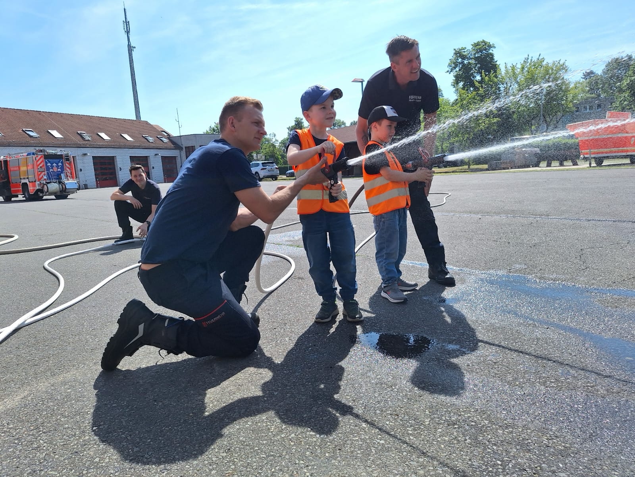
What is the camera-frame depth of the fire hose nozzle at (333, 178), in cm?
282.6
